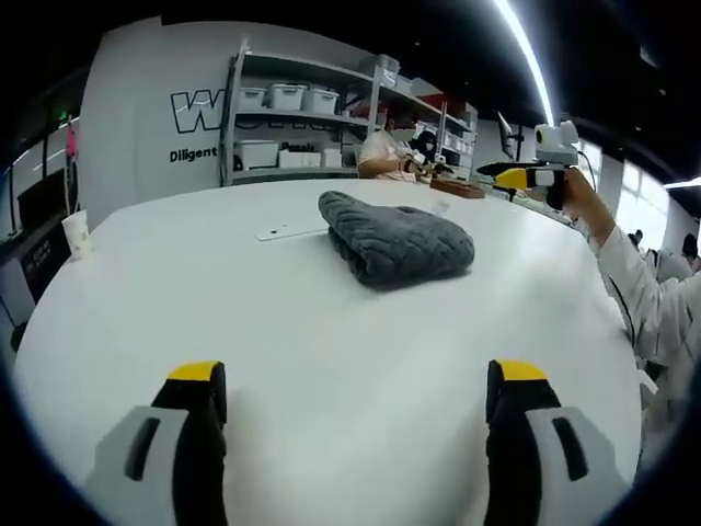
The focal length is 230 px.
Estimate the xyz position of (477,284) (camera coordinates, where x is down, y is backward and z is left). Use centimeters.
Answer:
(2.8, -27.9, -16.4)

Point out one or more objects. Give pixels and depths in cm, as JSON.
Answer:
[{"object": "worktop", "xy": [329, 329], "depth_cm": 18.8}]

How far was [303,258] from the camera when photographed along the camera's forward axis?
11.87 inches

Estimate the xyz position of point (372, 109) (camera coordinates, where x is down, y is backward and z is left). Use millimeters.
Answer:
(-1700, -2136, -202)

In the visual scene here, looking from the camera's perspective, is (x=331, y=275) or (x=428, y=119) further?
(x=428, y=119)

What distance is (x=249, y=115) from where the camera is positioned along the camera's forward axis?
164.4 centimetres

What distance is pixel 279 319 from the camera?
7.48 inches

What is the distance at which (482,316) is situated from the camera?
0.217 meters

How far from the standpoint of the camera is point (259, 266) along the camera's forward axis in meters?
0.269

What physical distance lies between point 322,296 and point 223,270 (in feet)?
0.433

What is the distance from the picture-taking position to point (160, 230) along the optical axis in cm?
34.6

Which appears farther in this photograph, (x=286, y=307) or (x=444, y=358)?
(x=286, y=307)

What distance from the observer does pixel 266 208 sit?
0.508 meters

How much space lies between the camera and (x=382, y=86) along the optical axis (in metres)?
2.129

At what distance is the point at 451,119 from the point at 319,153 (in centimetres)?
266.1

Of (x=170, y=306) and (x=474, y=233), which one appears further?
(x=474, y=233)

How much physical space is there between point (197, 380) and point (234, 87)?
6.794 ft

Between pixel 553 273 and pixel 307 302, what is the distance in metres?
0.467
